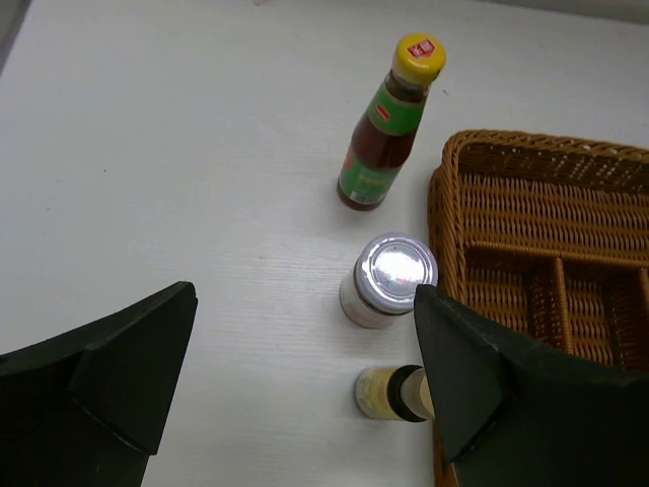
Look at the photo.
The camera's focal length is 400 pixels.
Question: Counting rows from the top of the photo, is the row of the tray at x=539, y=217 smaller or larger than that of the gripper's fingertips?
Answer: smaller

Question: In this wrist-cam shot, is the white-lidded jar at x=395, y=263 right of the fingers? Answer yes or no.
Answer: yes

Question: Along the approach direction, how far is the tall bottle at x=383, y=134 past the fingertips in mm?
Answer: around 179 mm

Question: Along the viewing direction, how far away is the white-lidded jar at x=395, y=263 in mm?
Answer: around 302 mm

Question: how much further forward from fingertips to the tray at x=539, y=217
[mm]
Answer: around 219 mm

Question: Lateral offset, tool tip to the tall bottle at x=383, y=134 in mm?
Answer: 55 mm to the right

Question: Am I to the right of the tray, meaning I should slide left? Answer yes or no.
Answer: no

